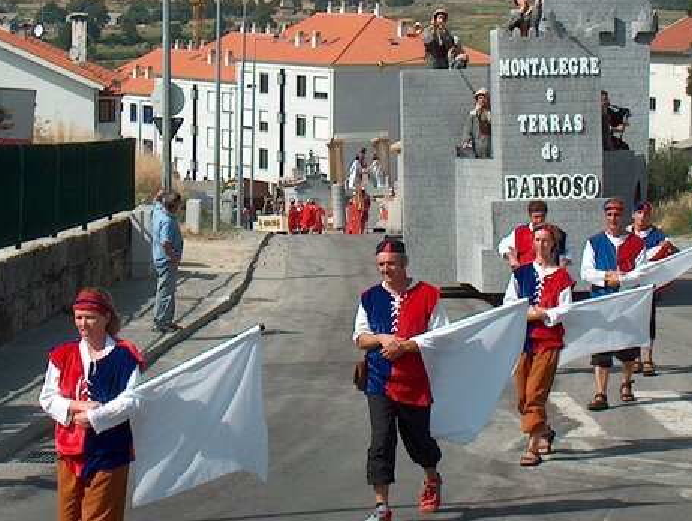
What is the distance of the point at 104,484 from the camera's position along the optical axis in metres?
7.83

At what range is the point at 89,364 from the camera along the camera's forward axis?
7847mm

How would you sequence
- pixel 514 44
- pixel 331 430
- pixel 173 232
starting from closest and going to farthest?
pixel 331 430
pixel 173 232
pixel 514 44

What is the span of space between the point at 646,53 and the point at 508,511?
14.7 m

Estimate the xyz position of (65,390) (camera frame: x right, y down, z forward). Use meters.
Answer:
(-1.35, 0.62, 7.88)

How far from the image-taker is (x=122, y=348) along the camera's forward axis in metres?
7.93

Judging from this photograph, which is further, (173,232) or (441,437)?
(173,232)

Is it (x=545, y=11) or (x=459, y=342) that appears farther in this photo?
(x=545, y=11)

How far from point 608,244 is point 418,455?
518 centimetres

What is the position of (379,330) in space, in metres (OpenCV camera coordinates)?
(0.21, 0.43, 10.16)

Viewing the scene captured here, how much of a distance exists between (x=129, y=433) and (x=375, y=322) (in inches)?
100

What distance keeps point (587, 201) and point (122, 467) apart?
1588 centimetres

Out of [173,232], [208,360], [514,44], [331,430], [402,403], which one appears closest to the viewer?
[208,360]

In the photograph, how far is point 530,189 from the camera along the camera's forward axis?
23.0 metres

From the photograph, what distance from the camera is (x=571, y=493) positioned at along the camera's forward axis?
11.3 metres

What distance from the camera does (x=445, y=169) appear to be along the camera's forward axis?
24.3 m

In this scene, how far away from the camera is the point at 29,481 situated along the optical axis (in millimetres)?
11749

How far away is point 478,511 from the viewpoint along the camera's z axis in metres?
10.7

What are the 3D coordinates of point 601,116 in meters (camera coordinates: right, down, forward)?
(3.58, -2.03, 23.16)

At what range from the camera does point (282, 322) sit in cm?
2237

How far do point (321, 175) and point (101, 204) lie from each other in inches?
1868

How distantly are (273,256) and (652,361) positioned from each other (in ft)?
57.8

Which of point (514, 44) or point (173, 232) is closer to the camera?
point (173, 232)
